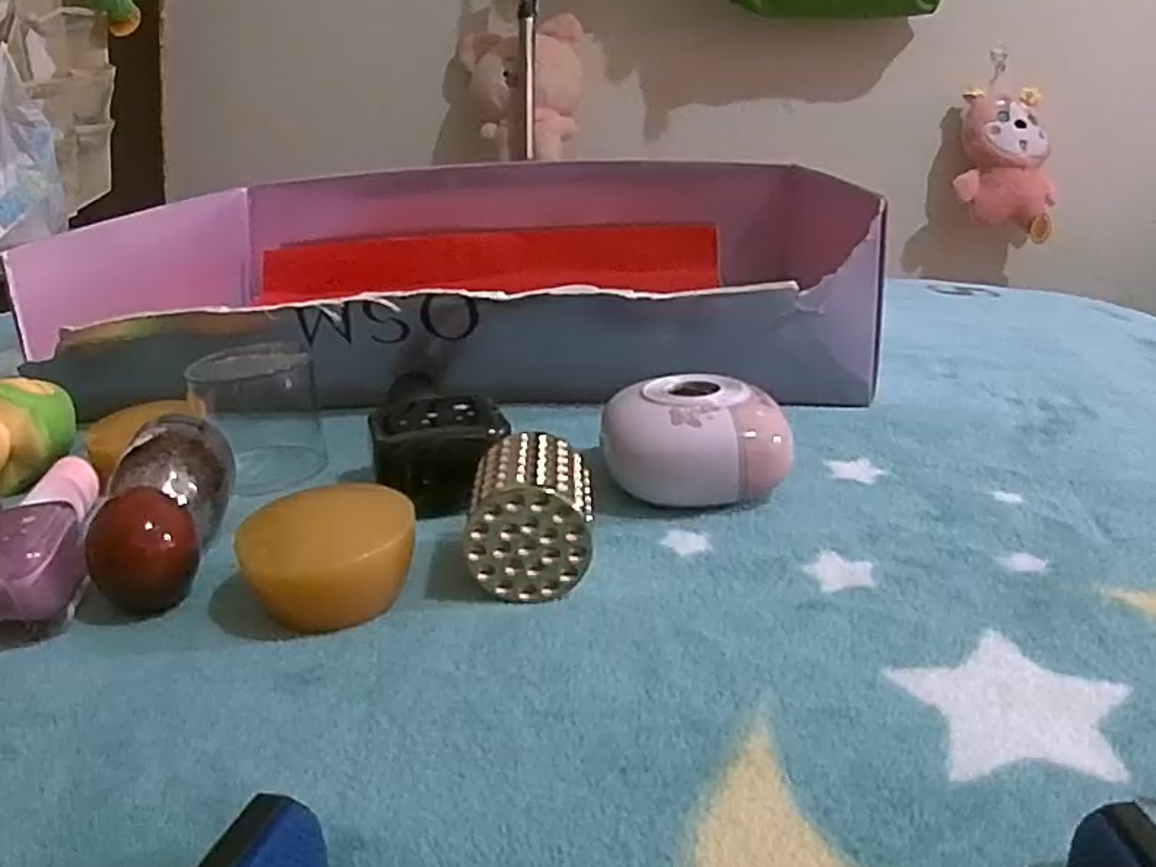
Looking at the studded gold cylinder, how wide is it? Answer: ~2.4 cm
Between the shallow purple box at (x=568, y=336) and the studded gold cylinder, what's closest to the camera? Answer: the studded gold cylinder
When you look at this photo, can you tell me which of the two, the lilac round case at (x=682, y=435) or the dark red ball, is positioned farther away from the camera that took it? Answer: the lilac round case
